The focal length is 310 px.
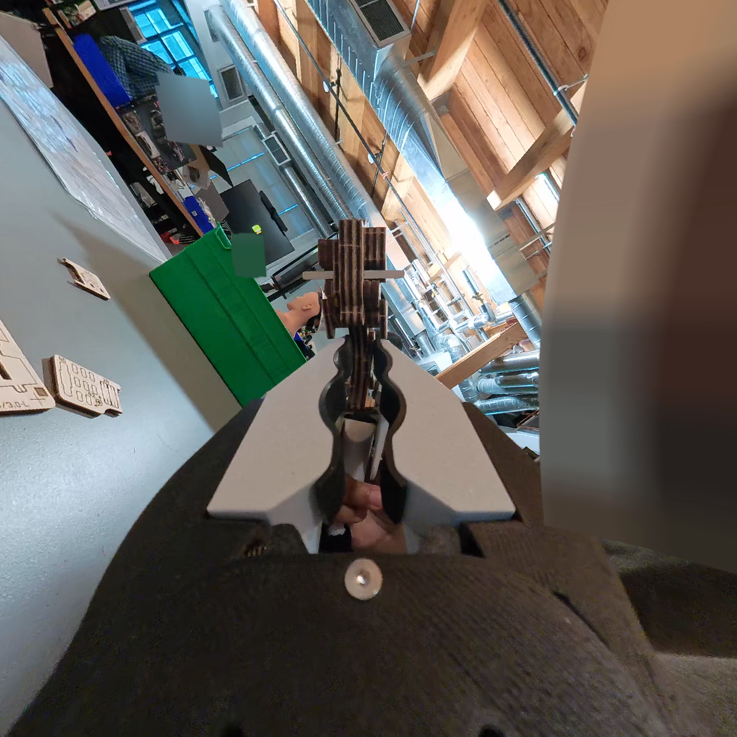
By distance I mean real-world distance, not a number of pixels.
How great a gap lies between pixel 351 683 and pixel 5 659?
3.81 inches

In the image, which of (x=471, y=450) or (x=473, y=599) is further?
(x=471, y=450)

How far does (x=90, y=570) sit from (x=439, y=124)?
10.996 ft

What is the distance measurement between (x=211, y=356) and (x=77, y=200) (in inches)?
7.48

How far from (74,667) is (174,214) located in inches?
118.31

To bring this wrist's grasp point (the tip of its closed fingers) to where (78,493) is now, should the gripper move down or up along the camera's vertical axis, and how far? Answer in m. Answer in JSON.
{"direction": "down", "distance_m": 0.062}

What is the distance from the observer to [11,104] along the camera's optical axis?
0.283 metres

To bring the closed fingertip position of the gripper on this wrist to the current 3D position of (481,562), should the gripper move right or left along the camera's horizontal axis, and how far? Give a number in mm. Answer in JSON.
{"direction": "right", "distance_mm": 19}

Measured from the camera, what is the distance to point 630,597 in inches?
8.13

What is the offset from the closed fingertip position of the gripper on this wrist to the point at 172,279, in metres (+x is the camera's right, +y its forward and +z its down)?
(-0.234, 0.217, -0.092)

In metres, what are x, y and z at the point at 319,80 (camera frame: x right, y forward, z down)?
(-0.724, 4.540, -4.224)

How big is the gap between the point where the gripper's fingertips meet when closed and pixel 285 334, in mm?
267

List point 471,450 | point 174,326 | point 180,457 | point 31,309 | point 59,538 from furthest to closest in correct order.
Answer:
1. point 174,326
2. point 180,457
3. point 31,309
4. point 59,538
5. point 471,450

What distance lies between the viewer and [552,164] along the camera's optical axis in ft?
8.485

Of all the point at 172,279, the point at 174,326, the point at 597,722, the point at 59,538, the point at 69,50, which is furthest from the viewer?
the point at 69,50

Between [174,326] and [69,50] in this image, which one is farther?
[69,50]

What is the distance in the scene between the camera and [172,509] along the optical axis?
6.4cm

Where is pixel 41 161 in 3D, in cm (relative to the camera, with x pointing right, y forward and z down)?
(-29.1, 27.5, -18.5)

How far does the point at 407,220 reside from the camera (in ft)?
14.253

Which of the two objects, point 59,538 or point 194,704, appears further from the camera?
point 59,538

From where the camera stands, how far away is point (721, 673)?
6.12 inches

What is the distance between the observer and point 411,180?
402.3cm

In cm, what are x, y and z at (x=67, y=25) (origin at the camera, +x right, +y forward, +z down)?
(-190.3, 195.4, -216.5)

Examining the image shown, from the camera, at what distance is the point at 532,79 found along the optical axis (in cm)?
238.6

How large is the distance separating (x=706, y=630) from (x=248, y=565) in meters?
0.272

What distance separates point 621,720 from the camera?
38 millimetres

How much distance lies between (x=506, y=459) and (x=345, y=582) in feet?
0.155
